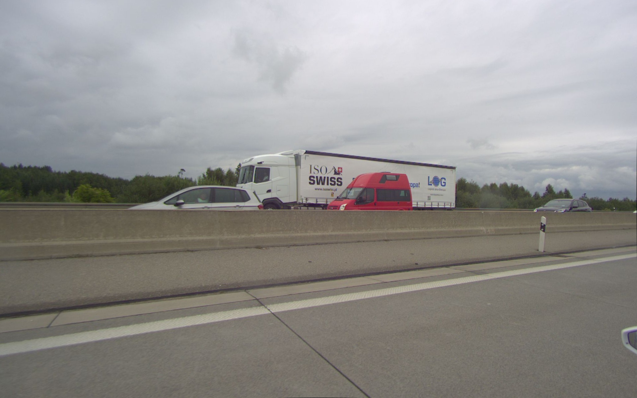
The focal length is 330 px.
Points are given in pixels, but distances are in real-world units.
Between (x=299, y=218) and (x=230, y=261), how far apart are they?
246 centimetres

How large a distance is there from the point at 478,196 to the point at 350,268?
2873 inches

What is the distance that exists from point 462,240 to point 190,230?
326 inches

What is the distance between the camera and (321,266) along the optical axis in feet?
22.7

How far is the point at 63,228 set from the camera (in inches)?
244

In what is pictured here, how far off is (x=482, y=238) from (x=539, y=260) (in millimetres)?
2716

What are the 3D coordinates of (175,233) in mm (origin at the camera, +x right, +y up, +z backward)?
(-3180, -676, -7147)

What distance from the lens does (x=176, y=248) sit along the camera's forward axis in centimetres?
706

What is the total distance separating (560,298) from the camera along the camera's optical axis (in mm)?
5244

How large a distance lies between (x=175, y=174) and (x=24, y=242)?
140 feet

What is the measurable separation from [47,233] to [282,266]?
14.4ft

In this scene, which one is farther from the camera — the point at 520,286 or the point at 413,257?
the point at 413,257

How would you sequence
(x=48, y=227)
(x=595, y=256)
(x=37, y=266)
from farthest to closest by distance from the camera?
(x=595, y=256), (x=48, y=227), (x=37, y=266)

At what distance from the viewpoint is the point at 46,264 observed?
5675 mm

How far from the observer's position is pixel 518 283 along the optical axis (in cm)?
607

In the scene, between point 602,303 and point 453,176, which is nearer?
point 602,303

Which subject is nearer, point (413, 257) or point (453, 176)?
point (413, 257)

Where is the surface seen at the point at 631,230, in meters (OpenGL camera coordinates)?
(16.25, -1.44, -17.09)

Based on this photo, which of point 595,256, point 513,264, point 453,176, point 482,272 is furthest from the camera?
point 453,176

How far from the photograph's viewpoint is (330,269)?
268 inches

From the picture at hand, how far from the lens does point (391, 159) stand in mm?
22458

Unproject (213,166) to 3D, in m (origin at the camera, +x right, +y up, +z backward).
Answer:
(-21.95, 6.74, -66.70)

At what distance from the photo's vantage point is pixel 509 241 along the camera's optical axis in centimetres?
1136
